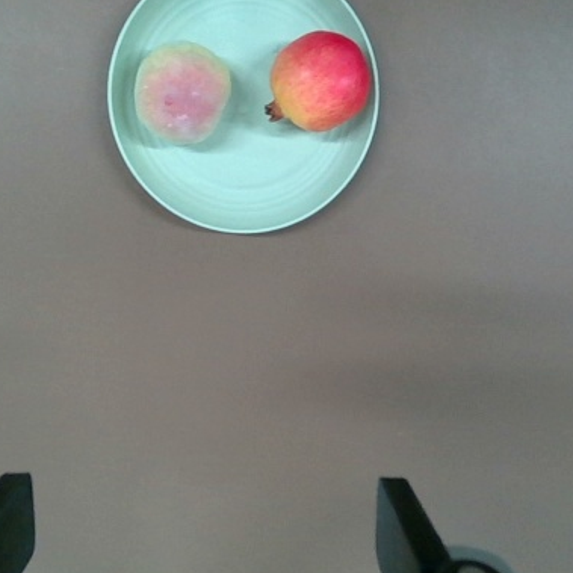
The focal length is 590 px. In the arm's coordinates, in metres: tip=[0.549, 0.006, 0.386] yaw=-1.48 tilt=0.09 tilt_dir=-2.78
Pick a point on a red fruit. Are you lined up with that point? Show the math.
Red fruit: at (321, 71)
Going straight down, the gripper lands at: (223, 259)
Error right in the image ≈ 0.077 m
Error up in the image ≈ 0.156 m
Image right, in the arm's axes = (cos(yaw), sin(yaw)) = (cos(-1.48), sin(-1.48)) = (0.091, -0.996)
Image up, in the arm's axes = (-sin(yaw), cos(yaw)) = (0.996, 0.091)
Move = error right * image right + error up * image up = 0.077 * (0.091, -0.996) + 0.156 * (0.996, 0.091) = (0.162, -0.062) m
New position = tip + move = (0.549, 0.006) + (0.162, -0.062) = (0.711, -0.056) m
Distance to move = sqrt(0.162^2 + (-0.062)^2) = 0.173 m
Lined up (within 0.02 m)? 0.173 >= 0.02, so no
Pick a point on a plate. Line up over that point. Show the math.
Plate: at (260, 176)
Going straight down, the gripper lands at: (223, 259)
Error right in the image ≈ 0.035 m
Error up in the image ≈ 0.076 m
Image right, in the arm's axes = (cos(yaw), sin(yaw)) = (cos(-1.48), sin(-1.48)) = (0.091, -0.996)
Image up, in the arm's axes = (-sin(yaw), cos(yaw)) = (0.996, 0.091)
Move = error right * image right + error up * image up = 0.035 * (0.091, -0.996) + 0.076 * (0.996, 0.091) = (0.079, -0.028) m
New position = tip + move = (0.549, 0.006) + (0.079, -0.028) = (0.628, -0.022) m
Distance to move = sqrt(0.079^2 + (-0.028)^2) = 0.084 m
Lined up before the move (within 0.02 m)? 0.084 >= 0.02, so no
